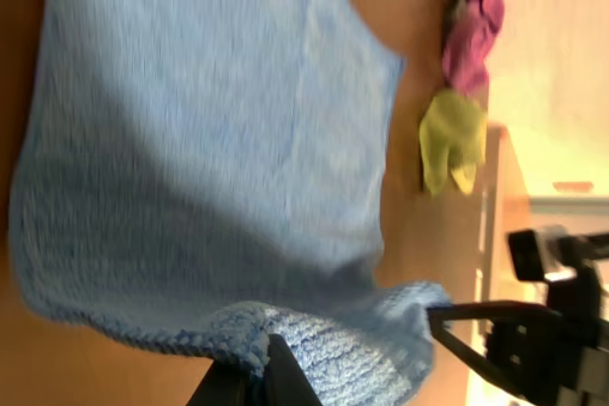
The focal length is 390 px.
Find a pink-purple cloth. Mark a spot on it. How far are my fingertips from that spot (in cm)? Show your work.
Where the fingertips would meet: at (248, 354), depth ≈ 9.5 cm
Pink-purple cloth: at (477, 28), depth ≈ 48.4 cm
Forward = object depth − fingertip depth = 48.4 − 9.5 = 38.9 cm
Right of the fingertips ≈ 28.3 cm
Down from the fingertips ≈ -27.0 cm
Distance = √(forward² + right² + down²) = √(38.9² + 28.3² + (-27.0)²) = 55.2 cm
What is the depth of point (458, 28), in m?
0.504
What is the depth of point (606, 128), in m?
1.117
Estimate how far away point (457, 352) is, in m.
0.286
